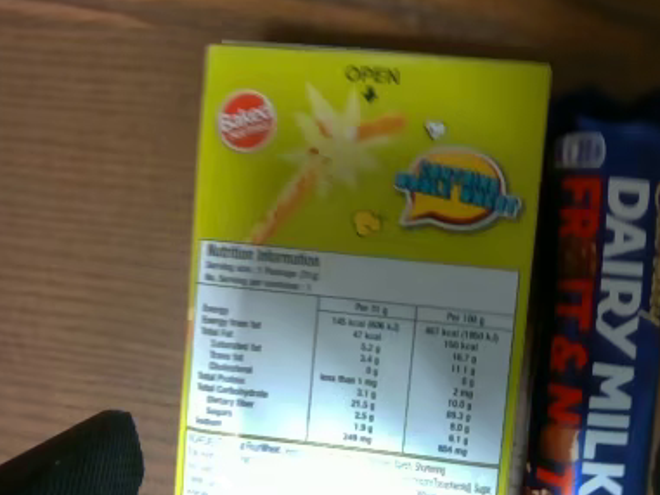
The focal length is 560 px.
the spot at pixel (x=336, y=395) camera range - 132 millimeters
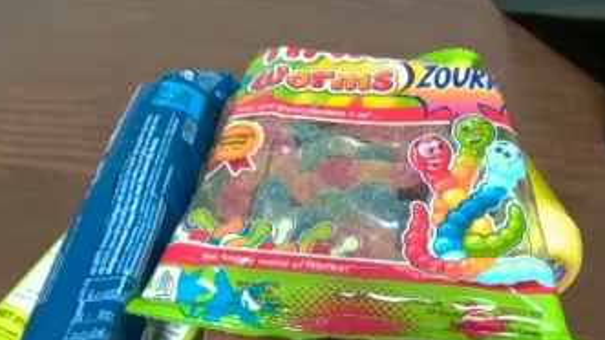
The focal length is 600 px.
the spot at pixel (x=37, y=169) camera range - 333 millimeters
